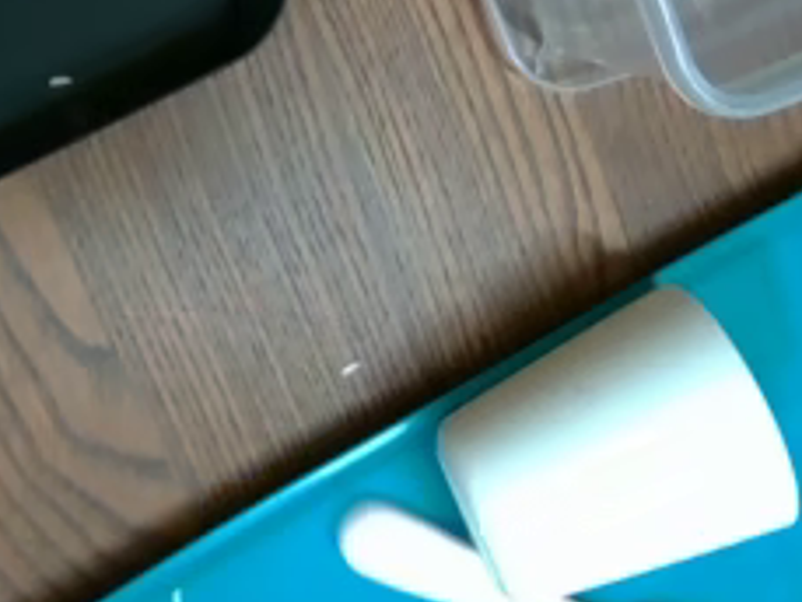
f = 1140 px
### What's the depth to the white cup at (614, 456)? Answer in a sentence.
The z-distance from the camera to the white cup at (614, 456) is 31.9 cm.

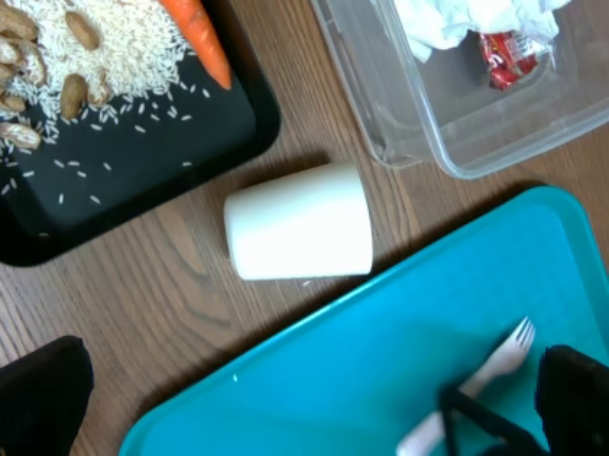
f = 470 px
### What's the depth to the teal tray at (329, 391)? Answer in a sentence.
The z-distance from the camera to the teal tray at (329, 391) is 36.7 cm.

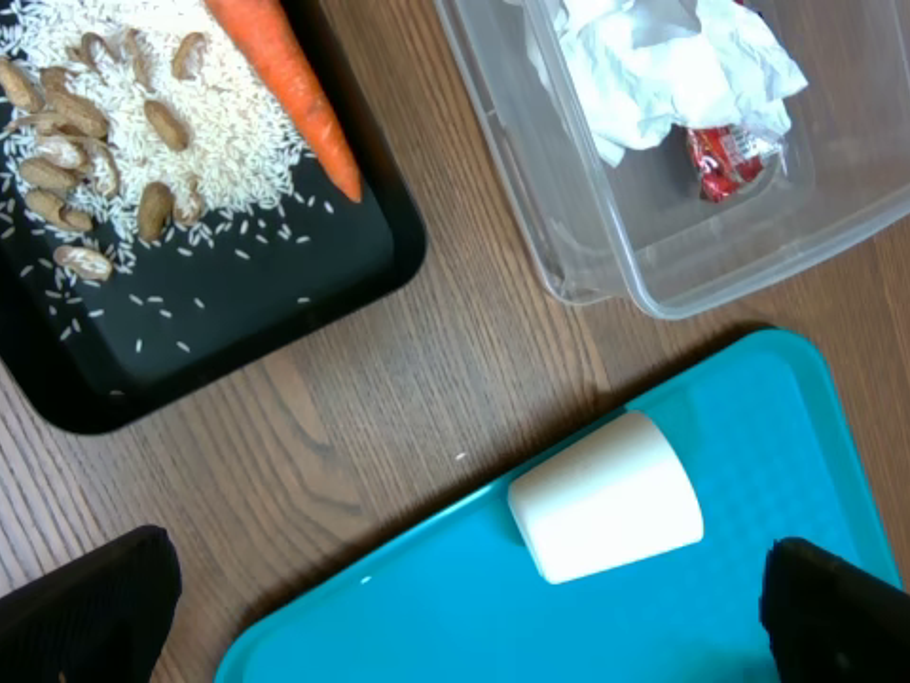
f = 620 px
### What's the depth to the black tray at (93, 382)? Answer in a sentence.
The z-distance from the camera to the black tray at (93, 382) is 29.9 cm.

